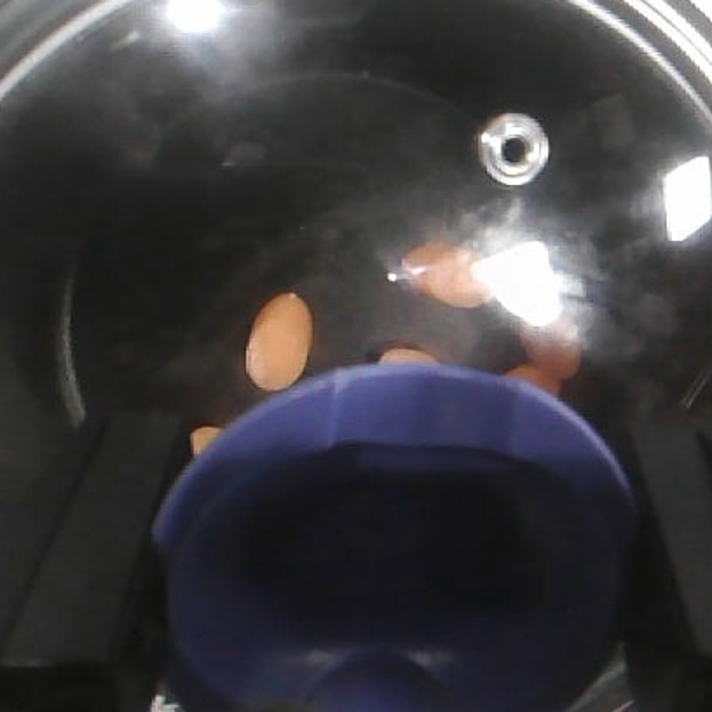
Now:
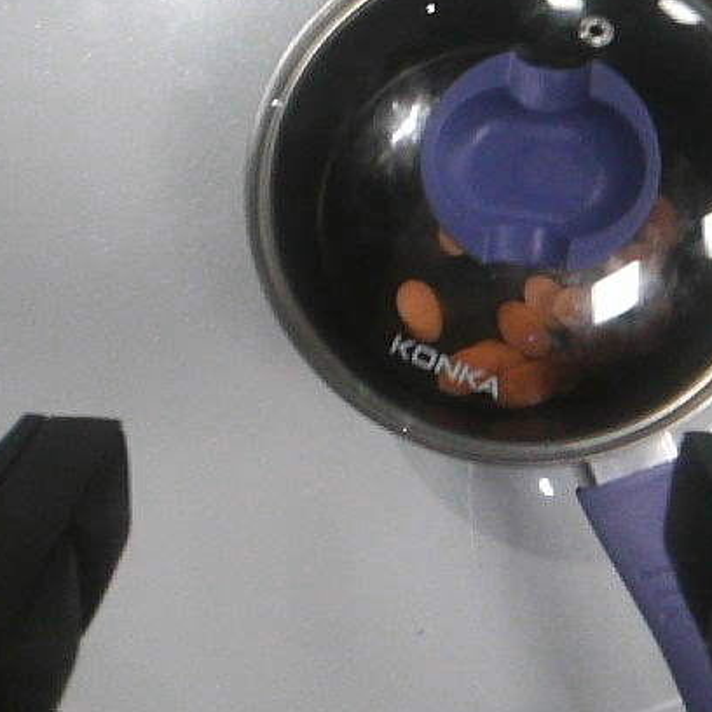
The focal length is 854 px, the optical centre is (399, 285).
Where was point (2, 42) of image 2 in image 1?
out of view
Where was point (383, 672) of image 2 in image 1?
out of view
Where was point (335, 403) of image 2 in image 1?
hidden
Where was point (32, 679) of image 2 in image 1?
on the gripper
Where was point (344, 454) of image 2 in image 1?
hidden
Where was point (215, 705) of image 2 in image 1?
out of view
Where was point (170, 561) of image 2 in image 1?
out of view
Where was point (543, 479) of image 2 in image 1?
hidden
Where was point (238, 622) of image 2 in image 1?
out of view
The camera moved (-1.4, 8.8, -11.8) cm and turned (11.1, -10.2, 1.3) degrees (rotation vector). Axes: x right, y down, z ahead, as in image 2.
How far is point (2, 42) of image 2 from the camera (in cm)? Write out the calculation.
Match in image 1: out of view, so can't triangulate
Estimated depth ≈ 37.1 cm
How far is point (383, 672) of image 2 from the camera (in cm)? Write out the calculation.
Match in image 1: out of view, so can't triangulate
Estimated depth ≈ 35.0 cm
